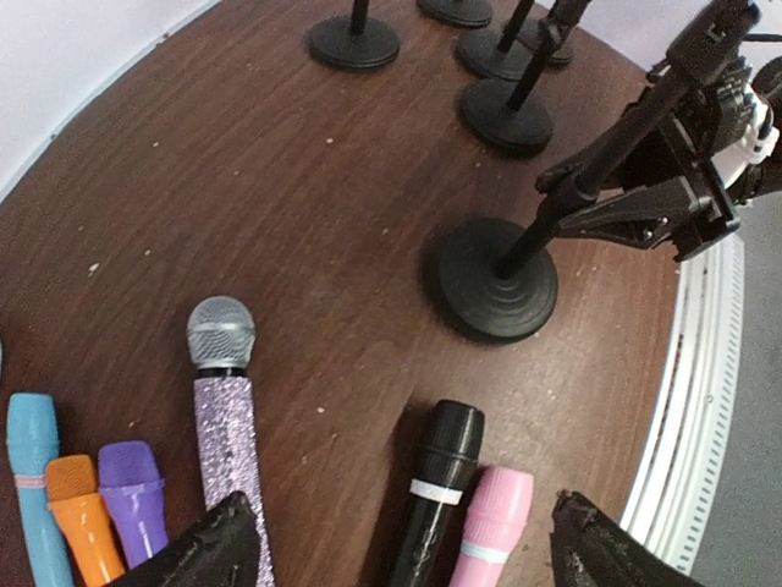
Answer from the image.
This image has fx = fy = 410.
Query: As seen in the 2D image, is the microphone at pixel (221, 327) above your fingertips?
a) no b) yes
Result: b
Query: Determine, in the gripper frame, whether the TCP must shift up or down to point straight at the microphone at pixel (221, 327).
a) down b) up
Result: a
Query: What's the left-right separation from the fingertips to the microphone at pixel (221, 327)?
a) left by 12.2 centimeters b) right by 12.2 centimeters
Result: a
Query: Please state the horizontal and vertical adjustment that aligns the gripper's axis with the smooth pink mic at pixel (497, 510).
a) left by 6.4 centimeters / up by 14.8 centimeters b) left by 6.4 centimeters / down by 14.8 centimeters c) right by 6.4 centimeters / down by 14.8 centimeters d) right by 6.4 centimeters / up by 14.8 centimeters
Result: c
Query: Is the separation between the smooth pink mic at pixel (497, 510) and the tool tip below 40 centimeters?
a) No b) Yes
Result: b
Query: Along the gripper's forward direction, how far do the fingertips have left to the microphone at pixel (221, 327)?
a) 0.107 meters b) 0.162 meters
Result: b
